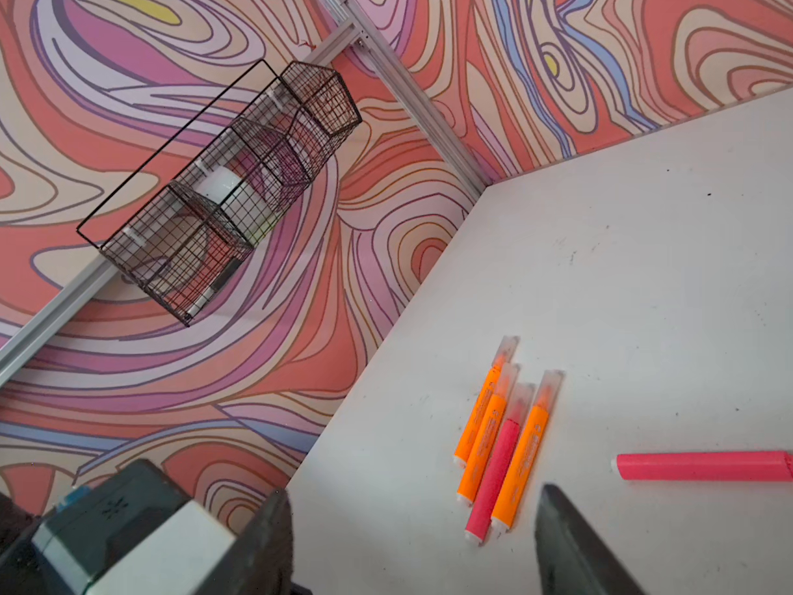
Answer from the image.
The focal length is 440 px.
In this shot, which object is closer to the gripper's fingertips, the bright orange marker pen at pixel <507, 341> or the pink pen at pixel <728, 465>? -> pink pen
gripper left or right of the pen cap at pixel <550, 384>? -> left
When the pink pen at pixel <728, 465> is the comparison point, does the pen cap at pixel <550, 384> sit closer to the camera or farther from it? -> farther
